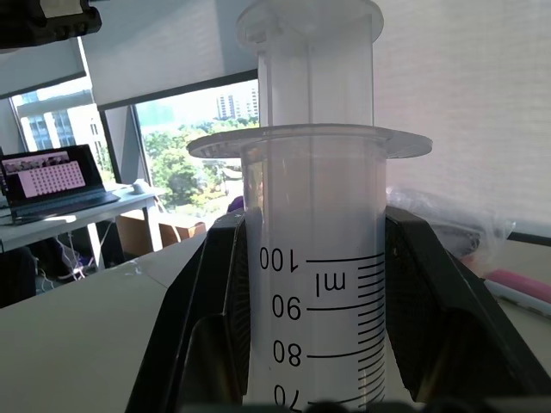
The distance between the lens and pixel (273,201) is 8.0 centimetres.
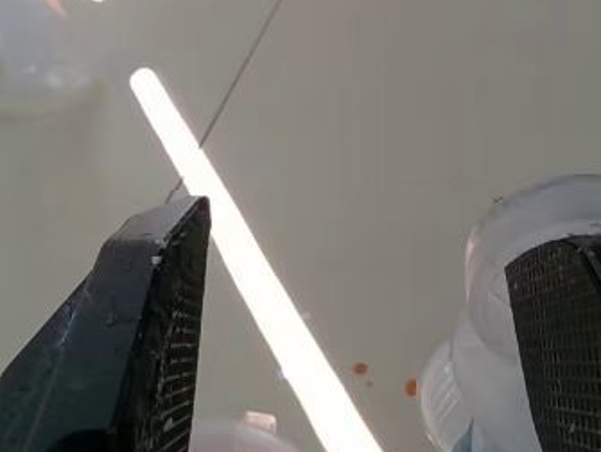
The distance between the lens and pixel (205,101) is 52.0 centimetres.
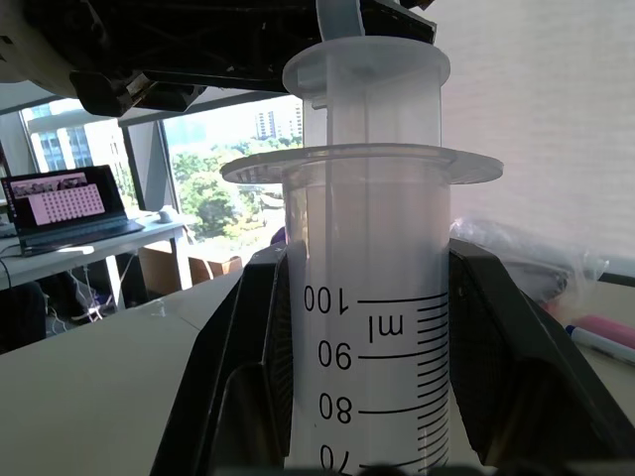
The distance between the lens and the syringe at (370,298) is 7.6 centimetres.
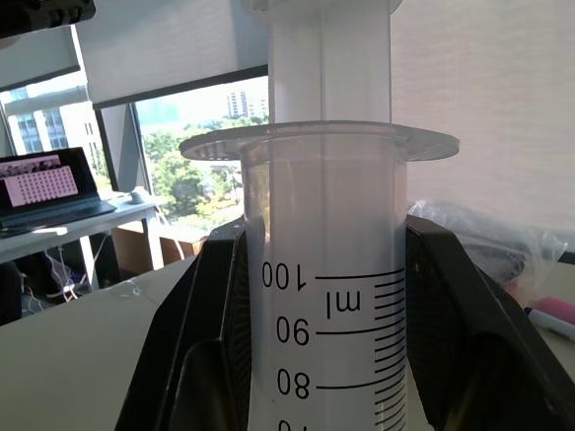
The distance between the lens and the syringe at (325,274) is 7.6 centimetres.
